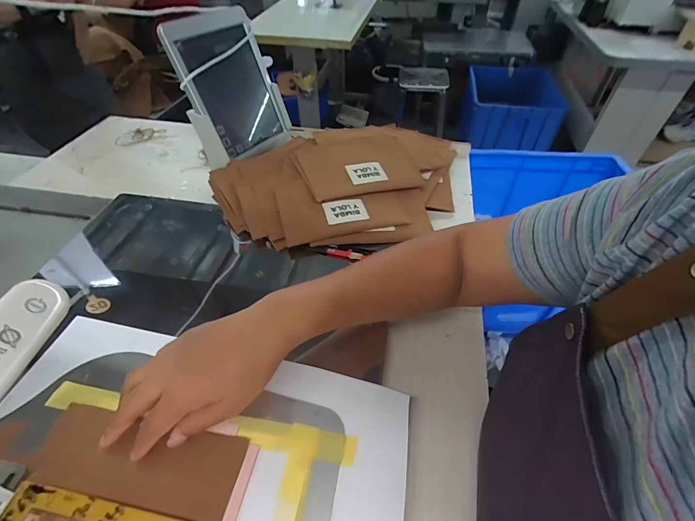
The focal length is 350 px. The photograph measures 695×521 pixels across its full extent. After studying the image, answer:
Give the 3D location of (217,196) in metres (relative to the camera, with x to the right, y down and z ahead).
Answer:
(-0.196, -0.096, 0.521)

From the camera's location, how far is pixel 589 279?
25.4cm

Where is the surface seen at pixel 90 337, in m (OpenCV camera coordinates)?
(-0.284, 0.085, 0.385)

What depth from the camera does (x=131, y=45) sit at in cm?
175.1

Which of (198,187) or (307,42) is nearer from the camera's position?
(198,187)

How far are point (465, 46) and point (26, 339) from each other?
2624 millimetres

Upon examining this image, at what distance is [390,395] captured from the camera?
339 mm

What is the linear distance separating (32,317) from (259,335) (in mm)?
140

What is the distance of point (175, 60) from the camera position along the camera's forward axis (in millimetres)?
477

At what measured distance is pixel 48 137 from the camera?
1.309 meters

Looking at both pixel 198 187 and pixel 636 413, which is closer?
pixel 636 413

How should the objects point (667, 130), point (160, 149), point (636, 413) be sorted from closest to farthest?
point (636, 413) < point (160, 149) < point (667, 130)

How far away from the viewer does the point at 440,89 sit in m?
1.909

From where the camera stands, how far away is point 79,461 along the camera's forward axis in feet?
0.982

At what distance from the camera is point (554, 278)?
29.1 cm

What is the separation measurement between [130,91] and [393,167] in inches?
65.35

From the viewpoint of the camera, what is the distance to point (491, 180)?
2.651 ft

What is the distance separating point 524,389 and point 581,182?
2.349 ft

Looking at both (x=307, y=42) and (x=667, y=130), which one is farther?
(x=667, y=130)

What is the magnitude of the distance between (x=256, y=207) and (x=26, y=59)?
1.331 meters

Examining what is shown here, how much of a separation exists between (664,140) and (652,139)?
0.148m

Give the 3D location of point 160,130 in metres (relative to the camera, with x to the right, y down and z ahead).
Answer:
(-0.404, -0.280, 0.753)

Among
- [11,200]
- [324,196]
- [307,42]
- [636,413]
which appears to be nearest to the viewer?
[636,413]
